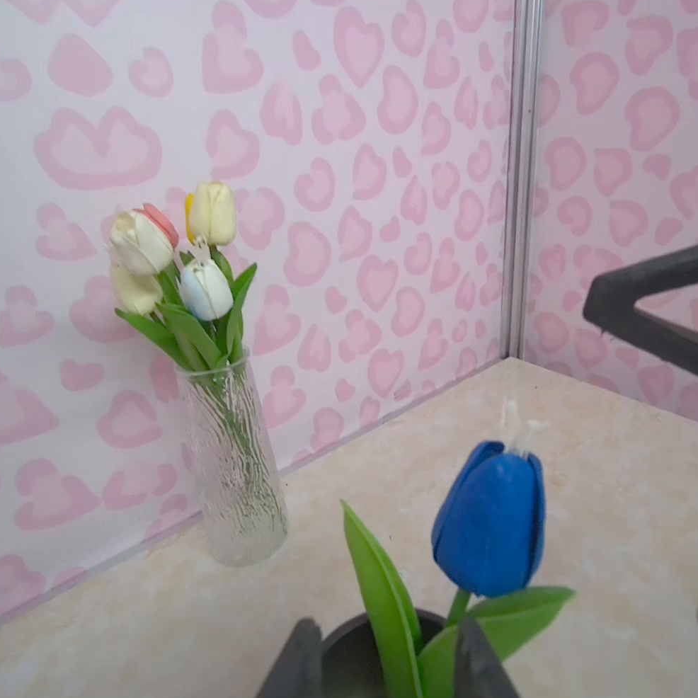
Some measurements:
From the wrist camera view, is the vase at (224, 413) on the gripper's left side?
Yes.
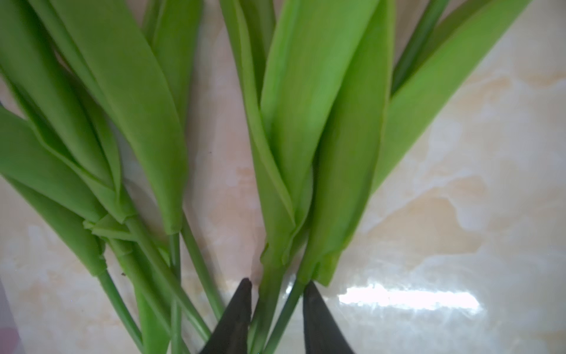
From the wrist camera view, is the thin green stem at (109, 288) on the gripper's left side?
Yes.
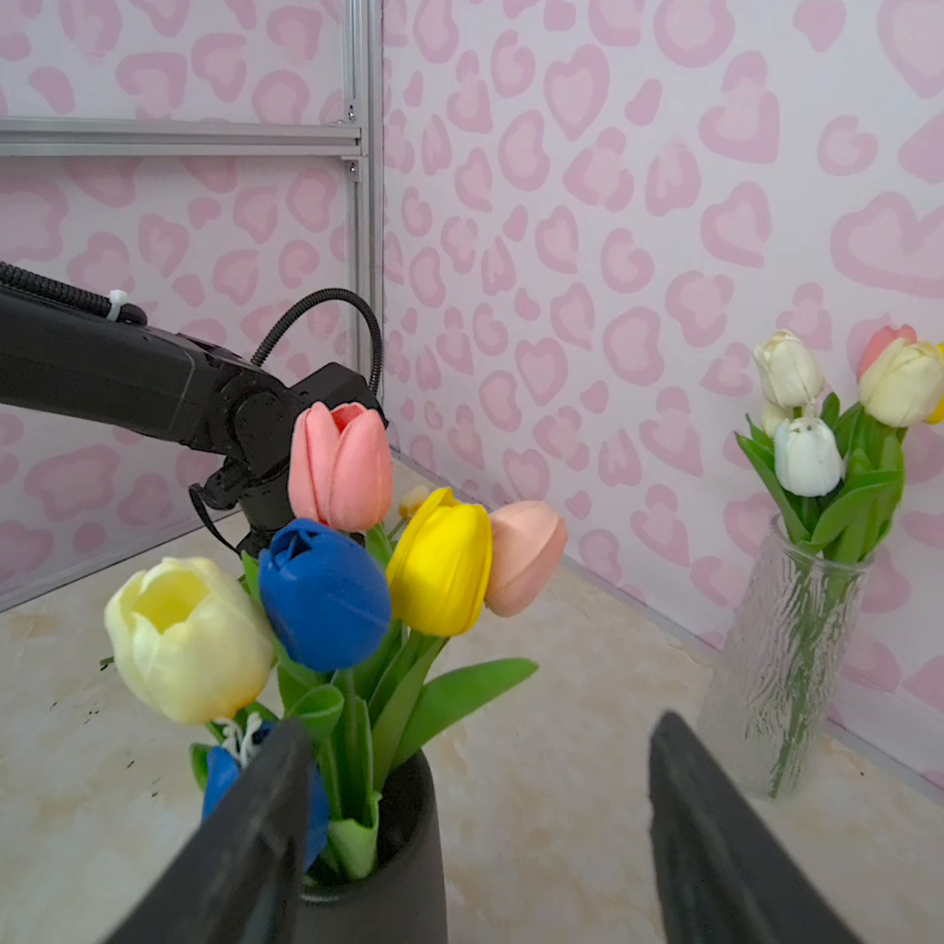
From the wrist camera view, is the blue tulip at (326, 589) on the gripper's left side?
Yes.
